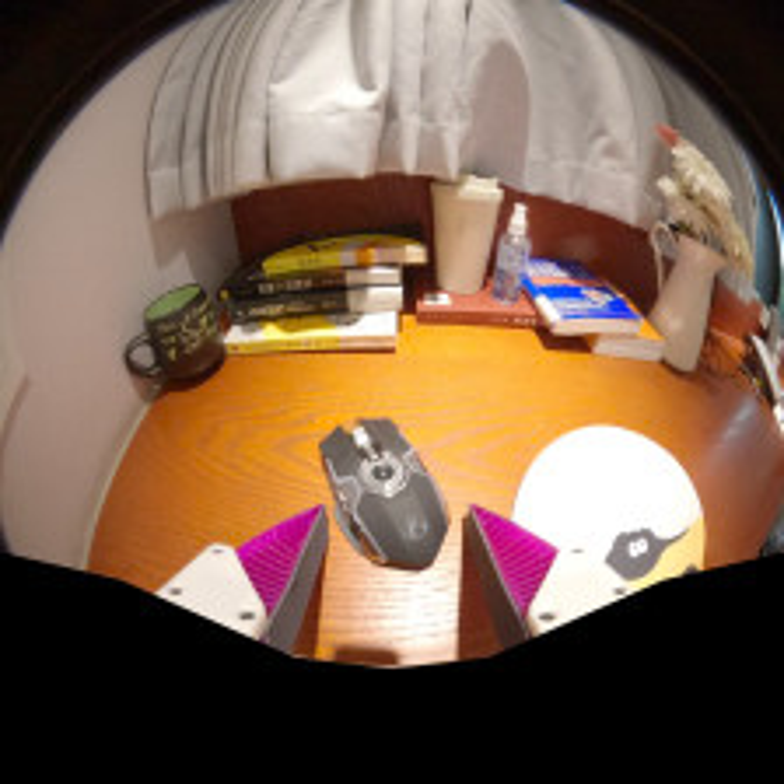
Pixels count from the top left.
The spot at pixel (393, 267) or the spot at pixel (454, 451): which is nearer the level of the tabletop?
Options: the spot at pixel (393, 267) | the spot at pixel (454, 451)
the spot at pixel (454, 451)

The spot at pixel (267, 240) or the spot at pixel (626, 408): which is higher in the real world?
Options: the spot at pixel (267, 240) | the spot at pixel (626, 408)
the spot at pixel (267, 240)

